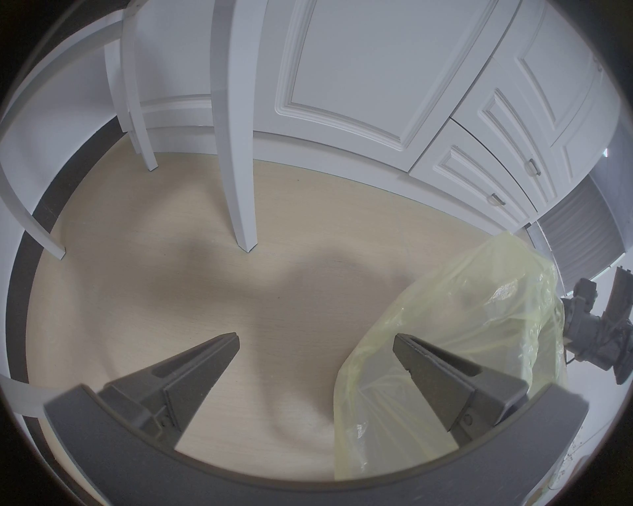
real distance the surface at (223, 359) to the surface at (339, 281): 24.6 cm
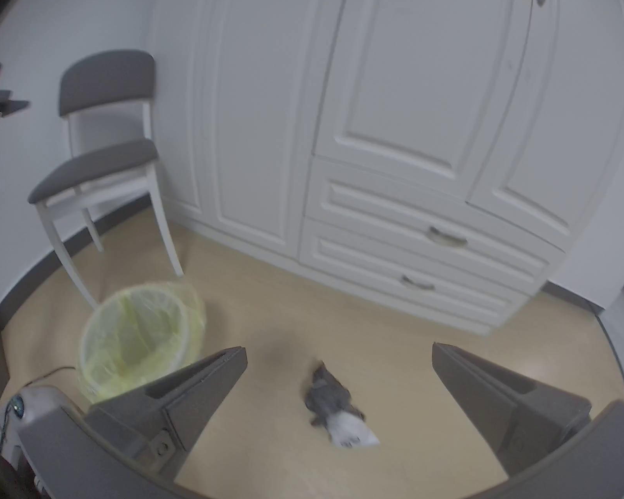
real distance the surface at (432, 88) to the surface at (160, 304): 69.6 cm
